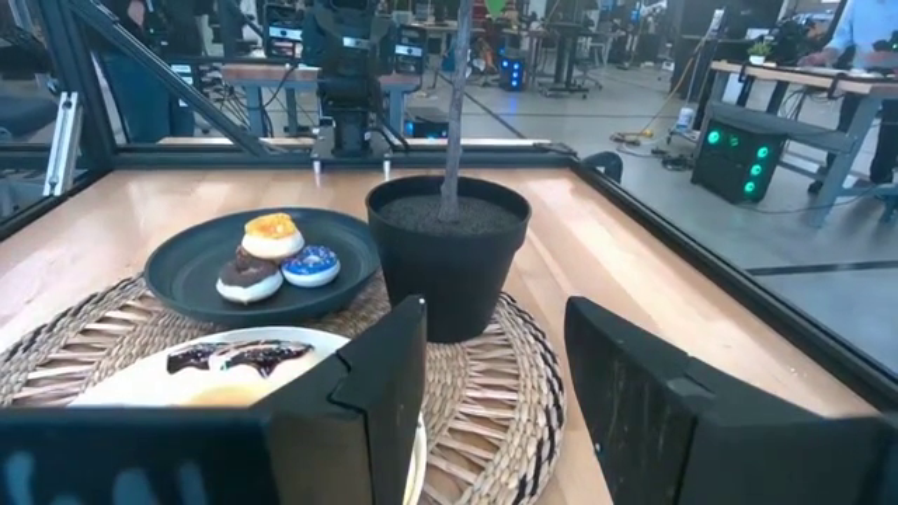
the black pot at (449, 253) distance (gripper tips) - 0.189 meters
